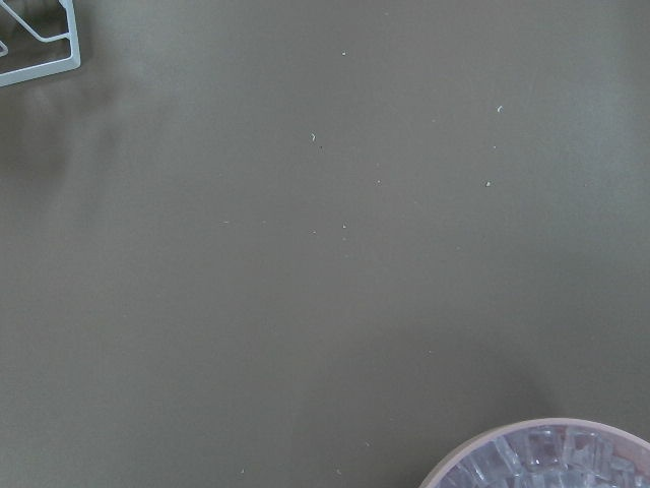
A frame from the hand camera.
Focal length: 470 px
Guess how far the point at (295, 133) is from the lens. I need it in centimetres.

41.2 centimetres

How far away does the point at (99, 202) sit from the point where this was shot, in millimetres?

400 millimetres

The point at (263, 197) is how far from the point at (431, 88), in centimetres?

17.8 centimetres

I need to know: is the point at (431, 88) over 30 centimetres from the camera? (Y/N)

Y

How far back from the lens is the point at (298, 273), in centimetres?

38.4 centimetres

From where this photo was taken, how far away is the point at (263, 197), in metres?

0.399 metres

